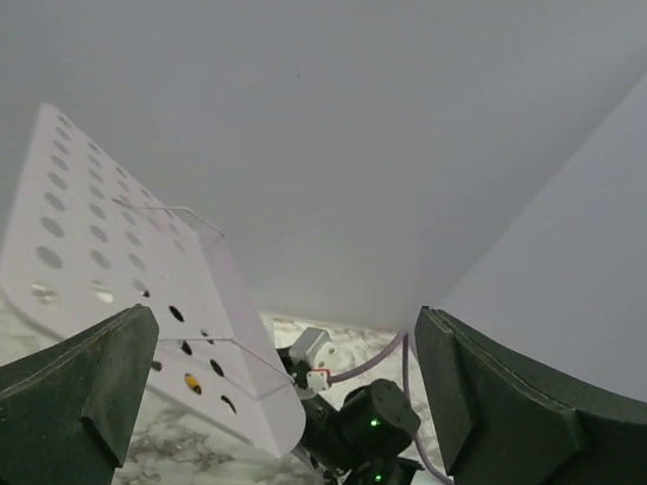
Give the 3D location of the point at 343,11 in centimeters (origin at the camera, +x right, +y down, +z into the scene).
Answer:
(2.8, -33.2, 67.8)

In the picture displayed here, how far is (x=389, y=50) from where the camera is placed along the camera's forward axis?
2.428 ft

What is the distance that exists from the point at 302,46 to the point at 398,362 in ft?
2.50

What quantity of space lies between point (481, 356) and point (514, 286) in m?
1.04

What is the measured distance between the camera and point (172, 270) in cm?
48.6

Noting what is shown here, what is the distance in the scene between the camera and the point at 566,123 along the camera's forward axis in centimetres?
95.0

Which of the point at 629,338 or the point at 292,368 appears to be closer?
the point at 292,368

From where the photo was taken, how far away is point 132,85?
652 mm

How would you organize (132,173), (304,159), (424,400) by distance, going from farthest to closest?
(424,400), (304,159), (132,173)

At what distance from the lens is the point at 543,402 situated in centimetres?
7.5

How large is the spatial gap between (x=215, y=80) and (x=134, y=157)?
176mm

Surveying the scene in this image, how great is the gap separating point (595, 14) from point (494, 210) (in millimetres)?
404

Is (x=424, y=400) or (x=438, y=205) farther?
(x=424, y=400)

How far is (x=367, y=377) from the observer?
3.409ft

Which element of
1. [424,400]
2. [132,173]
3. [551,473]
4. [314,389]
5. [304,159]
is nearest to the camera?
[551,473]

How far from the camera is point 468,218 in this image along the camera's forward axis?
3.425ft

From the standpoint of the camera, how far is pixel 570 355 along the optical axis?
92.1cm

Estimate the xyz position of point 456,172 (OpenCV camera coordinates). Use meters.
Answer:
(0.265, -0.139, 0.947)

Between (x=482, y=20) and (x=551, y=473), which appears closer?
(x=551, y=473)

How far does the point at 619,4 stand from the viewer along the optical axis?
81.0cm

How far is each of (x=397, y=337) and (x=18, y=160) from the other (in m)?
0.90

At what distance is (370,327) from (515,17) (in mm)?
751

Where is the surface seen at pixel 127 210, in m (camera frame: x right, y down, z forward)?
(-0.212, -0.034, 0.495)
